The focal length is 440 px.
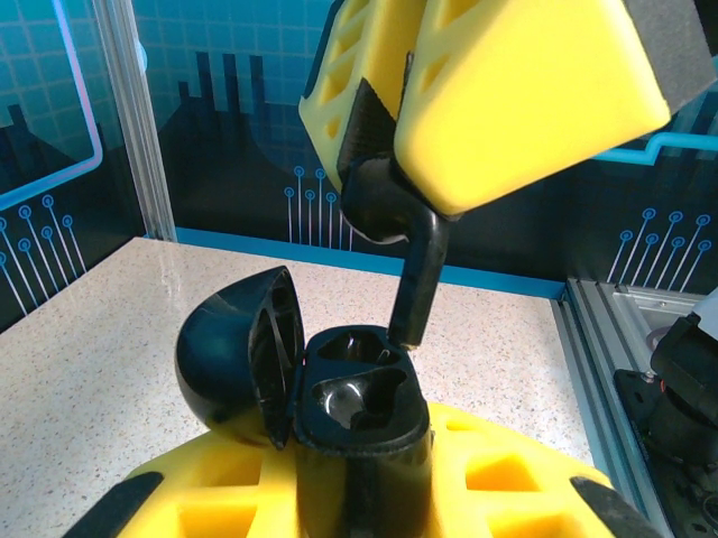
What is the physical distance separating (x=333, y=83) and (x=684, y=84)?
0.064 m

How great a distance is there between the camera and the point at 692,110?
55.9cm

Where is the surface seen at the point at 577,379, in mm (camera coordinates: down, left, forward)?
(135, -265, 527)

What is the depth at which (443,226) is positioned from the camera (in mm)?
70

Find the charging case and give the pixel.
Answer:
(361,432)

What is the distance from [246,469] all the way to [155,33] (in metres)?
0.759

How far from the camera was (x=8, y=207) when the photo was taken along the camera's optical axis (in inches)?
21.31

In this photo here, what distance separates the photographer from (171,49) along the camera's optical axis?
660mm

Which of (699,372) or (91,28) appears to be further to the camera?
(91,28)

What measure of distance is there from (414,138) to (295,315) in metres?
0.046

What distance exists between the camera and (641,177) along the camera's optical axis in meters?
0.612

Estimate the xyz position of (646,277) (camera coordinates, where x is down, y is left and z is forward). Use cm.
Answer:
(1.4, -45.5, 68.4)

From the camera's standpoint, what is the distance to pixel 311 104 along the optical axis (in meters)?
0.098

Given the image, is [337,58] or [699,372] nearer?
[337,58]

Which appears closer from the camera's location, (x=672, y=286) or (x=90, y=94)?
(x=90, y=94)

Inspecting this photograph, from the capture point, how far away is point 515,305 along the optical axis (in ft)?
2.117

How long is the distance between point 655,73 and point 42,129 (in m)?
0.703

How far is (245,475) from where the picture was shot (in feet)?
0.215
